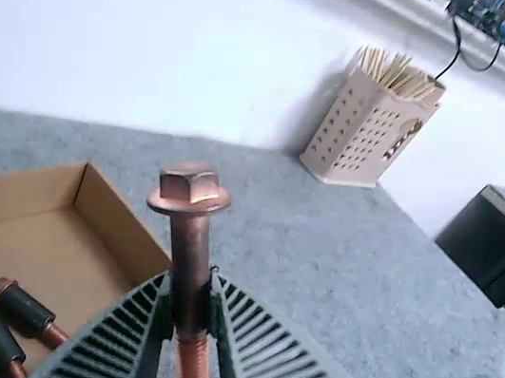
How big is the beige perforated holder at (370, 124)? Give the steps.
Real size ≈ 15.2 cm
Opposite edges: (336, 184), (392, 93)
Size in the image = √((392 − 336)² + (184 − 93)²) = 107 px
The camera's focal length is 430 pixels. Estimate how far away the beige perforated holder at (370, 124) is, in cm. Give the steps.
Distance from the camera = focal length × real size / size in the image = 430 × 15.2 / 107 = 61.1 cm
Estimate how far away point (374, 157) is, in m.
0.653
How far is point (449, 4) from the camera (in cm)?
61.1
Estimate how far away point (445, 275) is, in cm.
59.3
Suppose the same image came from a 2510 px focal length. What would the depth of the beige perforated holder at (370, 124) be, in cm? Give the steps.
Distance from the camera = focal length × real size / size in the image = 2510 × 15.2 / 107 = 356.6 cm
